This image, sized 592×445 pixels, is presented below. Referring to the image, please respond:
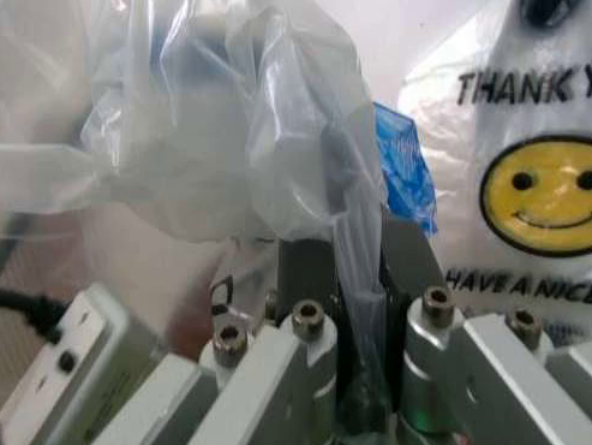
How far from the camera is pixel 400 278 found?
103mm

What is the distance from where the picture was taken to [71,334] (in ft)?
0.45

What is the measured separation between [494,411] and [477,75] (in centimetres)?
36.7

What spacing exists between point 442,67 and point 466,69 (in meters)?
0.03

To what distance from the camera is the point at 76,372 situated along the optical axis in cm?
12.5

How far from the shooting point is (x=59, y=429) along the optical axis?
123 mm

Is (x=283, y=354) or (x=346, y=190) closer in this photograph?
(x=283, y=354)

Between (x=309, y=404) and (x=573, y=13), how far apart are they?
406 mm

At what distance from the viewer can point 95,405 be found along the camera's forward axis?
0.13 metres

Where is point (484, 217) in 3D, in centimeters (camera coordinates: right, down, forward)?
(18.8, -0.4, 38.5)

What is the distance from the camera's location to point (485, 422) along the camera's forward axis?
0.08 m

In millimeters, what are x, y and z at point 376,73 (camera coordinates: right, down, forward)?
(97, -134, 465)

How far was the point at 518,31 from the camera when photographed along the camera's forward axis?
0.37 meters

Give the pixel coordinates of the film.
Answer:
[184, 101]

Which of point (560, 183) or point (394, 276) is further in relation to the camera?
point (560, 183)

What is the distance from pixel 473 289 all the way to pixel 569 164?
12.4 centimetres

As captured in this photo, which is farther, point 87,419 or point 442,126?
point 442,126

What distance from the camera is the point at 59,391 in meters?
0.12
